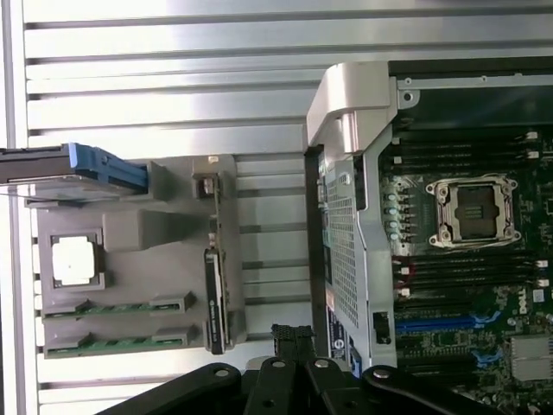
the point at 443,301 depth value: 36.4 cm
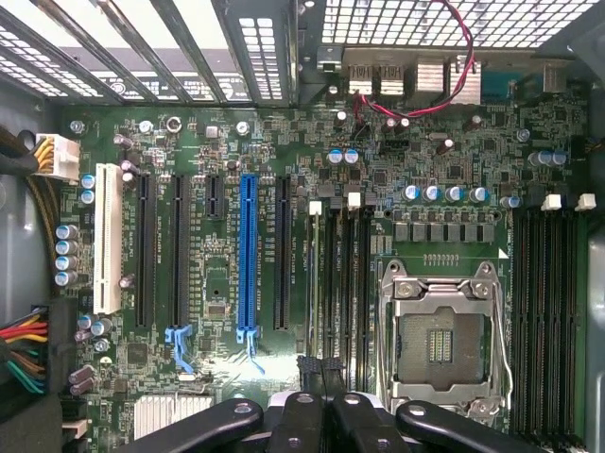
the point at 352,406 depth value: 9.7 cm
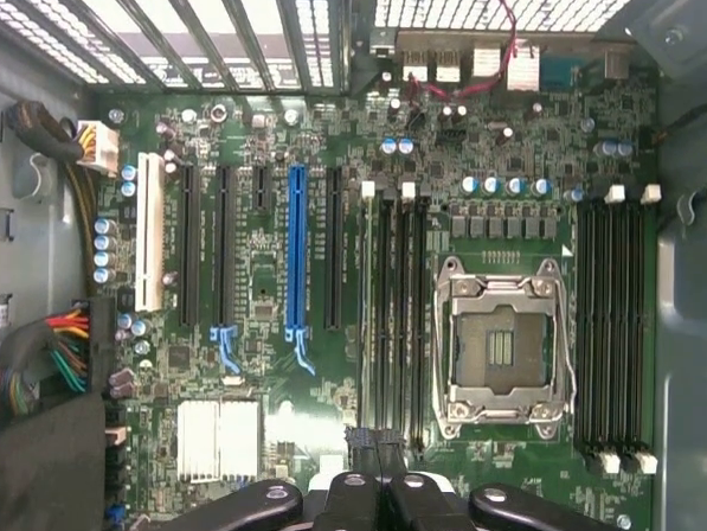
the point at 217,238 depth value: 26.3 cm
